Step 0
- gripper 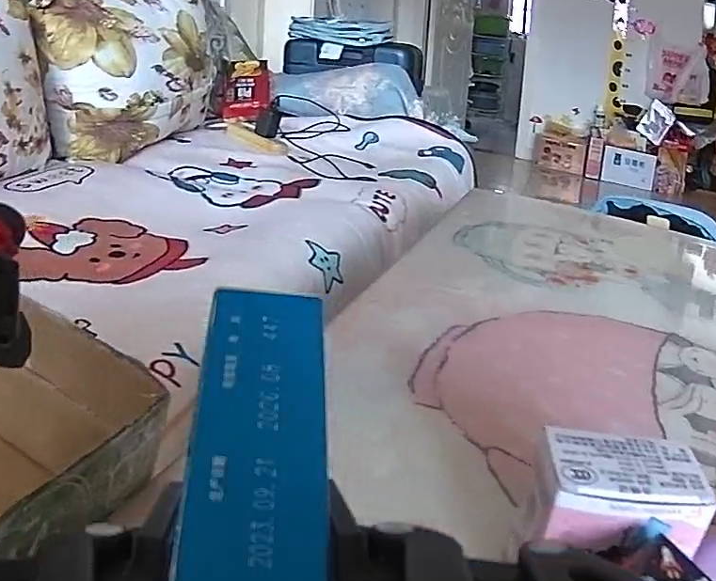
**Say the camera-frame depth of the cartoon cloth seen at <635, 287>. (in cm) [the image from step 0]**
64.1

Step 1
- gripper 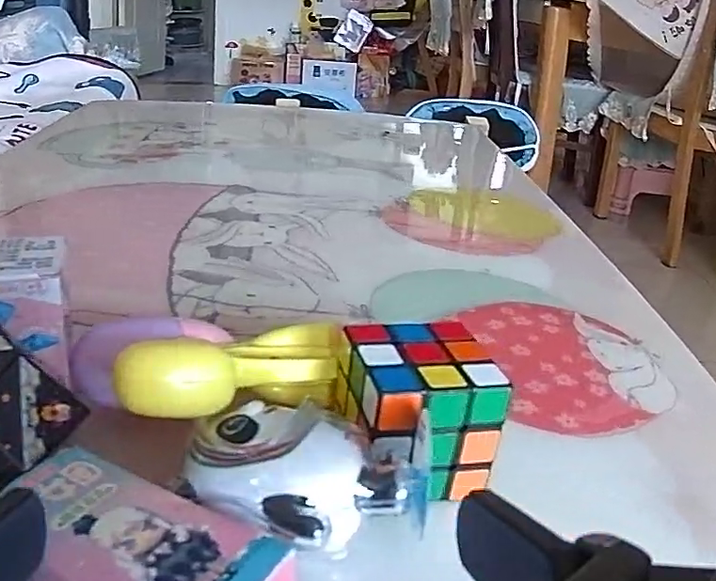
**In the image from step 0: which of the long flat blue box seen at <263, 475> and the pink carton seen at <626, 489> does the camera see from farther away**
pink carton

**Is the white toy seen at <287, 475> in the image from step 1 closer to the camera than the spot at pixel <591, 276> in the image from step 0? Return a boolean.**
True

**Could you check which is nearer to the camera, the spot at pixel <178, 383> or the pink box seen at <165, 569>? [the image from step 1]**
pink box seen at <165, 569>

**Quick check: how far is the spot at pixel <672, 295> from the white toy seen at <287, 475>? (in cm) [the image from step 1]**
162.9

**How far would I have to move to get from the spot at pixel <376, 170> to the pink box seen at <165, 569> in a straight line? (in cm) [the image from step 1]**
54.2

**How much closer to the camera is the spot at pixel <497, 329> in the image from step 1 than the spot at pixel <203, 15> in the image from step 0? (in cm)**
108.7

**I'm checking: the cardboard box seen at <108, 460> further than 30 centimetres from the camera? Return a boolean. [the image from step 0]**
False

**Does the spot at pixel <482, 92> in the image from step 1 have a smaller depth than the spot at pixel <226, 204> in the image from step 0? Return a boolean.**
False

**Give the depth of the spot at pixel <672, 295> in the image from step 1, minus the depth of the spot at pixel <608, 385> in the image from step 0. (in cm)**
116.1

